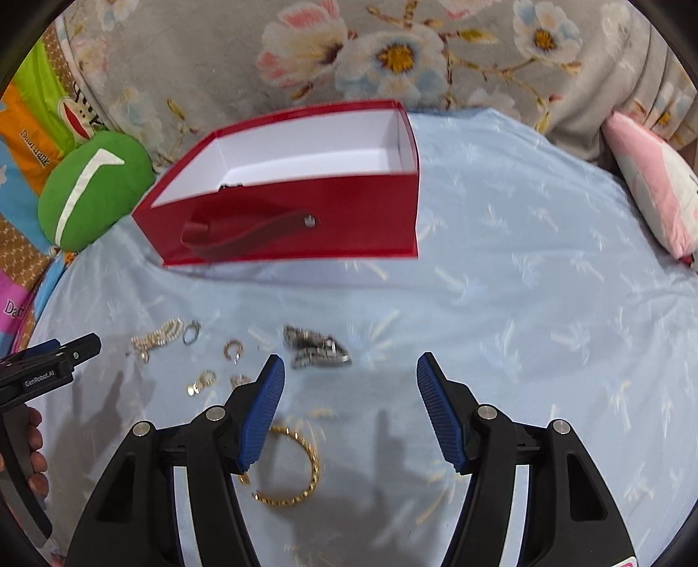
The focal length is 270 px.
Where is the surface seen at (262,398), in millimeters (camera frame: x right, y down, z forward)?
(-32, 38, 89)

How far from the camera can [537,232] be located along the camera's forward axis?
27.1 cm

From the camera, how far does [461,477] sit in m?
0.133

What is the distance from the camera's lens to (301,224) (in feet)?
0.786

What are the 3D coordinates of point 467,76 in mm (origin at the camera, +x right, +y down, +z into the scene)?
(228, -423, 365)

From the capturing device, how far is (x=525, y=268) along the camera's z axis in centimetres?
23.8

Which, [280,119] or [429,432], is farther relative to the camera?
[280,119]

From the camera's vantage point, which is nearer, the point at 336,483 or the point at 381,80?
the point at 336,483

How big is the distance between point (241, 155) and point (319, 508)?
1.688ft

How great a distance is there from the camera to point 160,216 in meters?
0.237

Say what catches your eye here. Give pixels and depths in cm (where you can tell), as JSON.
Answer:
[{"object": "flowered grey blanket", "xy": [244, 57]}, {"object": "pink cushion", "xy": [655, 183]}, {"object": "gold bangle", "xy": [301, 471]}, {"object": "red strap handle", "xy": [244, 238], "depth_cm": 22.6}]

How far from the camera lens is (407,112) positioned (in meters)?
0.434

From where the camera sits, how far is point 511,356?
0.182 m

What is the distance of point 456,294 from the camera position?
228 millimetres

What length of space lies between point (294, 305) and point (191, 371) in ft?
0.370

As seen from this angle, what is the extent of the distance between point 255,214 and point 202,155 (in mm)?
257

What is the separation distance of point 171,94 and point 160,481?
671 millimetres

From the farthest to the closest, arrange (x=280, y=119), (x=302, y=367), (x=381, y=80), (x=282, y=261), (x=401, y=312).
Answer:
(x=381, y=80)
(x=280, y=119)
(x=282, y=261)
(x=401, y=312)
(x=302, y=367)
